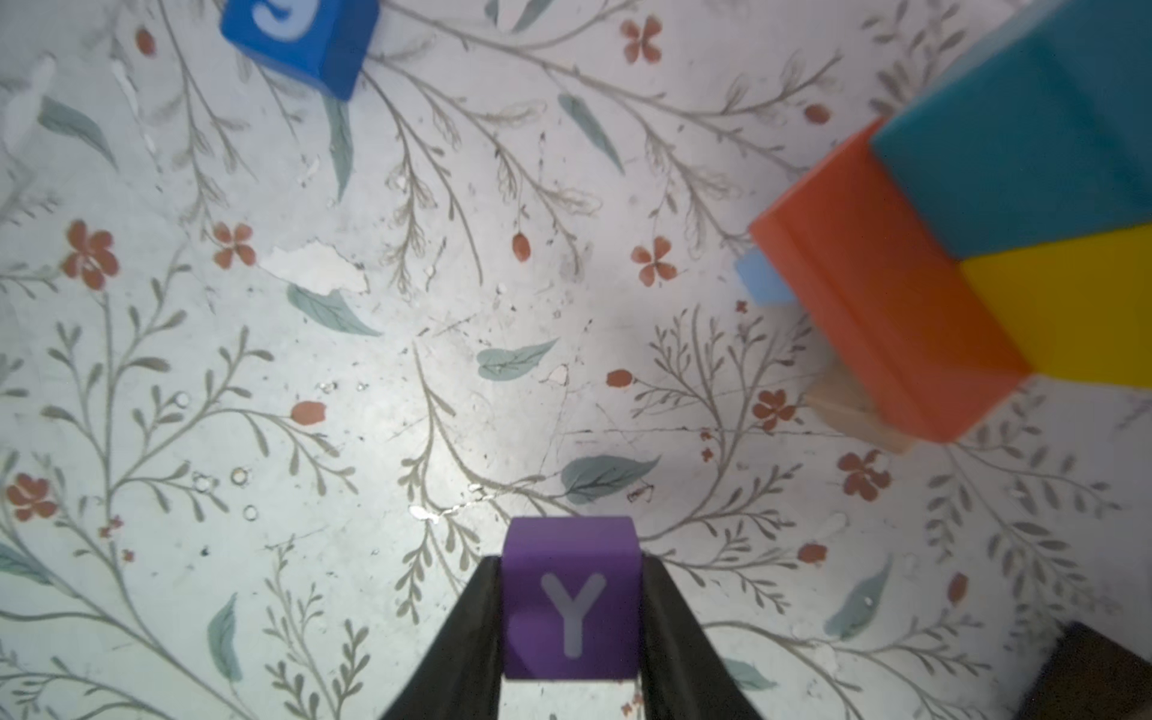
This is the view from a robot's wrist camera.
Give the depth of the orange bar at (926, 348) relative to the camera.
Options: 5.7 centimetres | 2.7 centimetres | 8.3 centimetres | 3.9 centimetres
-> 8.3 centimetres
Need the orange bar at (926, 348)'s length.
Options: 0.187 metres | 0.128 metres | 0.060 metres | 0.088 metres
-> 0.060 metres
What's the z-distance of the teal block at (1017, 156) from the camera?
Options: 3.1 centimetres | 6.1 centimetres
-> 6.1 centimetres
